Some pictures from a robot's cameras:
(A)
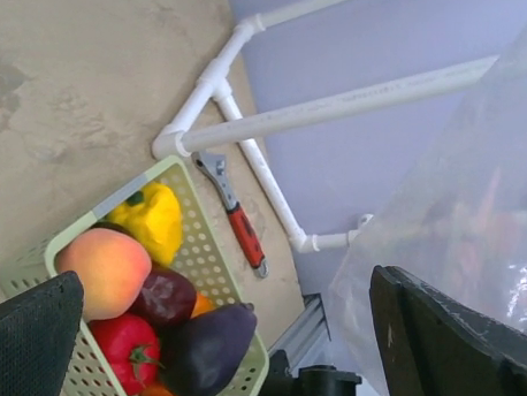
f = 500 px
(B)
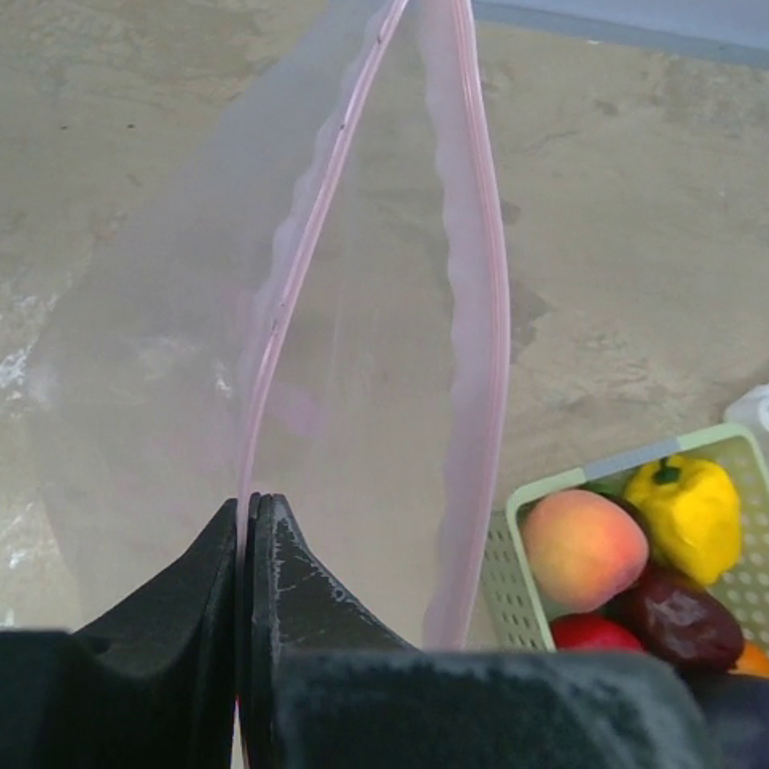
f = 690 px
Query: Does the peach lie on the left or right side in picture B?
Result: right
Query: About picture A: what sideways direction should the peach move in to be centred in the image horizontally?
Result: right
